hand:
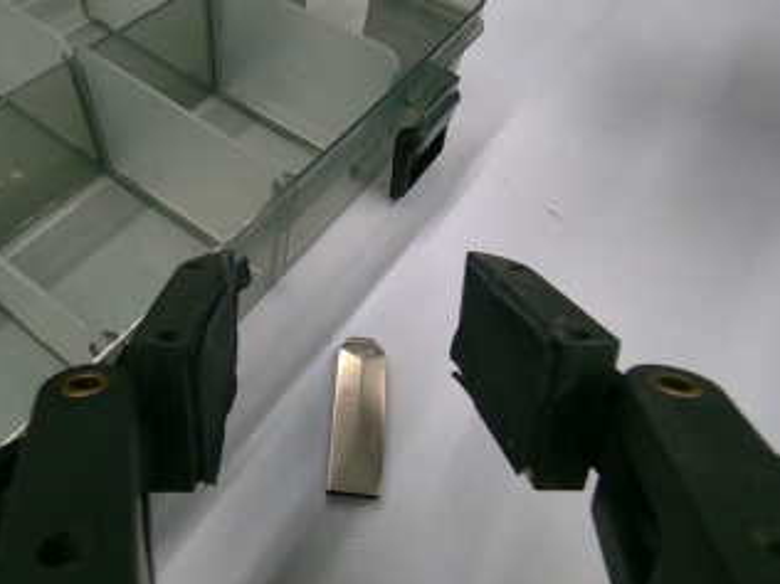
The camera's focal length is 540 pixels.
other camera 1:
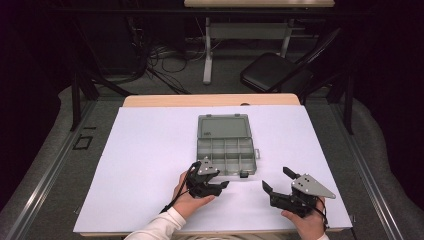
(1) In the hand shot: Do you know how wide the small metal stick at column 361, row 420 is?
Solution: 12 mm wide.
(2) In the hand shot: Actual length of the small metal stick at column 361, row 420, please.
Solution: It measures roughly 37 mm.
